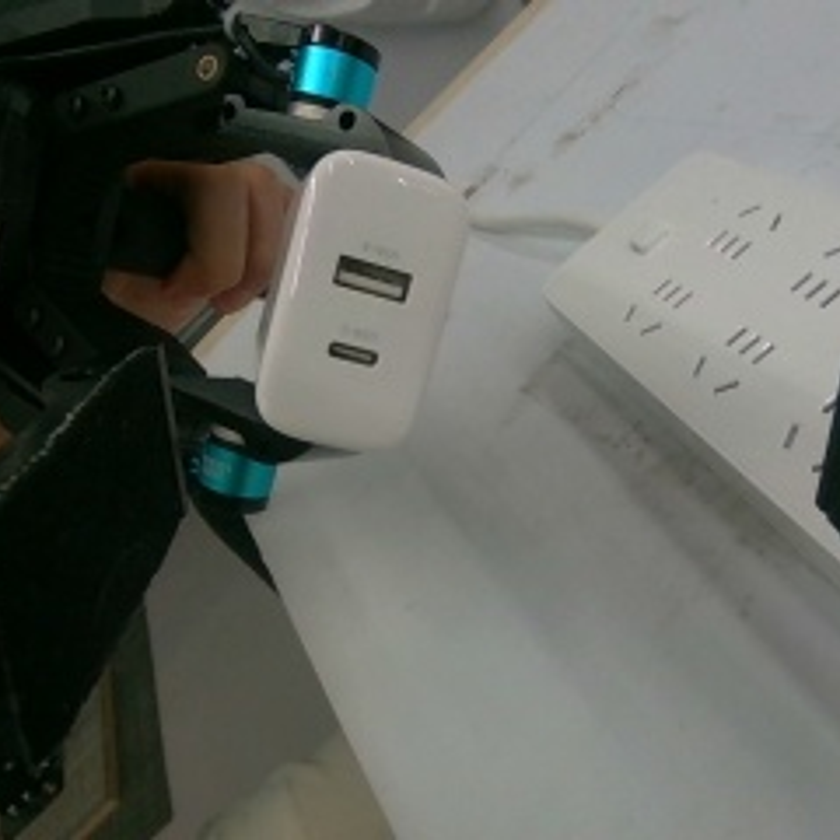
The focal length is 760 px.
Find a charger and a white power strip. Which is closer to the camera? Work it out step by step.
Charger: at (376, 222), depth ≈ 12.0 cm
White power strip: at (726, 285), depth ≈ 25.0 cm
Comparison: 12.0 < 25.0
Closer to the camera: charger
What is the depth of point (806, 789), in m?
0.178
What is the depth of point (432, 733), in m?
0.250
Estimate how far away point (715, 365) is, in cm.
23.2
